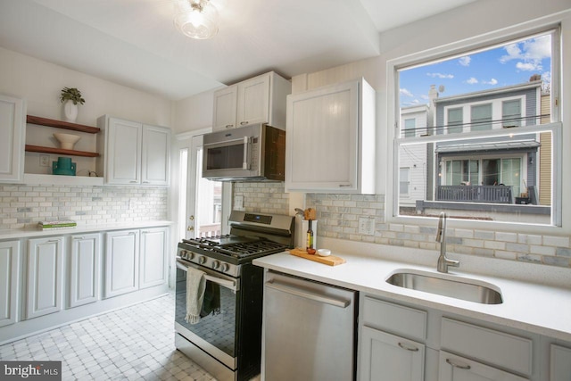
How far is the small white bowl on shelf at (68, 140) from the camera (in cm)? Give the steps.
Edge pixels: (53, 134), (80, 138)
Real size ~ 29.8 cm
Apparent size = sqrt((80 - 53)**2 + (138 - 134)**2) = 27 px
Focal length ~ 270 px
Depth = focal length * real size / apparent size = 270 * 29.8 / 27 = 298.0 cm
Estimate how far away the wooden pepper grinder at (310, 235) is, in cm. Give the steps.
Edge pixels: (309, 207), (309, 254)
Real size ~ 37.2 cm
Apparent size = 254 - 207 = 47 px
Depth = focal length * real size / apparent size = 270 * 37.2 / 47 = 213.7 cm
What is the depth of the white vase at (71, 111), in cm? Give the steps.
Edge pixels: (70, 100), (70, 122)
Real size ~ 25.0 cm
Apparent size = 122 - 100 = 22 px
Depth = focal length * real size / apparent size = 270 * 25.0 / 22 = 306.8 cm
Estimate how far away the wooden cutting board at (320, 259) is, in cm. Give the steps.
Edge pixels: (288, 252), (344, 263)
Real size ~ 40.2 cm
Apparent size = sqrt((344 - 288)**2 + (263 - 252)**2) = 57 px
Depth = focal length * real size / apparent size = 270 * 40.2 / 57 = 190.4 cm
